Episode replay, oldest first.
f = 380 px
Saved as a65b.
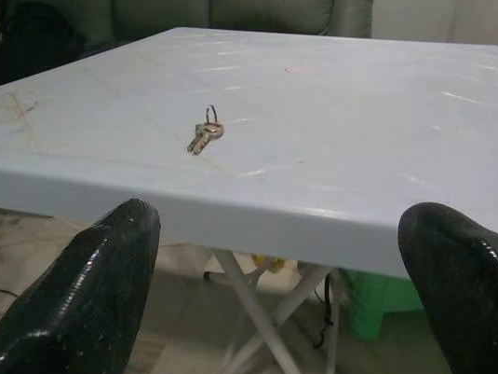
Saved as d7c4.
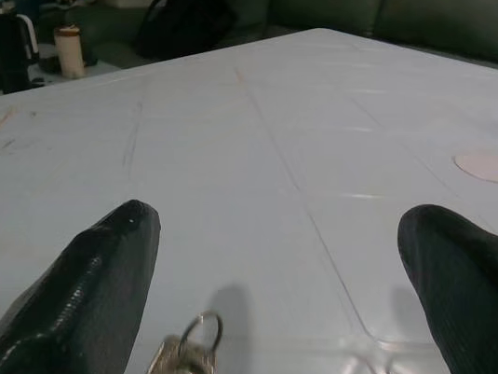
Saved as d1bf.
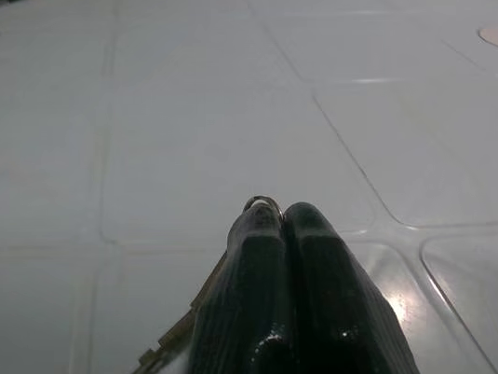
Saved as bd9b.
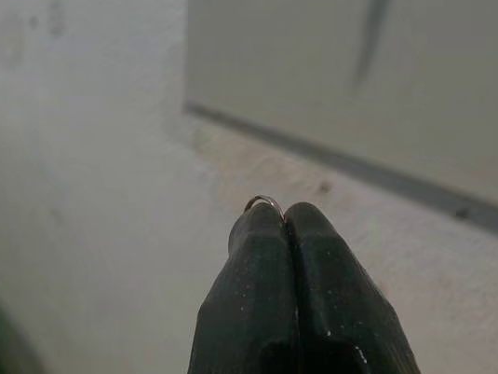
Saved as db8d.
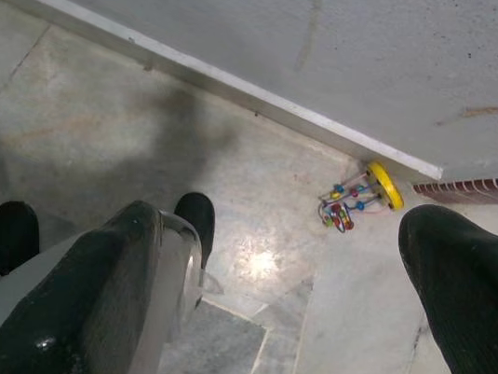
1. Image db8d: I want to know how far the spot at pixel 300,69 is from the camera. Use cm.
41.9 centimetres
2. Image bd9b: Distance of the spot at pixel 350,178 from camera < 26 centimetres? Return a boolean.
true
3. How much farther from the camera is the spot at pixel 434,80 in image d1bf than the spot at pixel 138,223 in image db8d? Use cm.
13.2 centimetres
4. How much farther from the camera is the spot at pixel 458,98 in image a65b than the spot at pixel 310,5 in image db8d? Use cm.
15.5 centimetres
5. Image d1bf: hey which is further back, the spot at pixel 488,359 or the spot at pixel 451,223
the spot at pixel 451,223
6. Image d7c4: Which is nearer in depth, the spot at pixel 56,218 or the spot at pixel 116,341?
the spot at pixel 116,341
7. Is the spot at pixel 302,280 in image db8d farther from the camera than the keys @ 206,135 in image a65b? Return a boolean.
true
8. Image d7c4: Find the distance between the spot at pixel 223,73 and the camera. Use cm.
46.6 centimetres
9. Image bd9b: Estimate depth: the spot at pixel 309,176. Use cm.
15.0 centimetres
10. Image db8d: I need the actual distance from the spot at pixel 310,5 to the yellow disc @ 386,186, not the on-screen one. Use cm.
34.9 centimetres
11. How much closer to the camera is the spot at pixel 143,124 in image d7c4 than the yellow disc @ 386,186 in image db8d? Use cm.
25.2 centimetres
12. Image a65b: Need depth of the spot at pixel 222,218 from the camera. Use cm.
24.5 centimetres
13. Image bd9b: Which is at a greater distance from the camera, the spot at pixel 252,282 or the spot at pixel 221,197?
the spot at pixel 221,197
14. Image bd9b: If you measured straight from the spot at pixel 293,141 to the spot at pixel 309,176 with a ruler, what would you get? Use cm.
1.5 centimetres
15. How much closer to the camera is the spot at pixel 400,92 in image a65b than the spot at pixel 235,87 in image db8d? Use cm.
9.2 centimetres
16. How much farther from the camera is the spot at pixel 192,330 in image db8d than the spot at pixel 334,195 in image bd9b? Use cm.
48.8 centimetres
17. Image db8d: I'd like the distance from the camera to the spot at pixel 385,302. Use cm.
65.5 centimetres
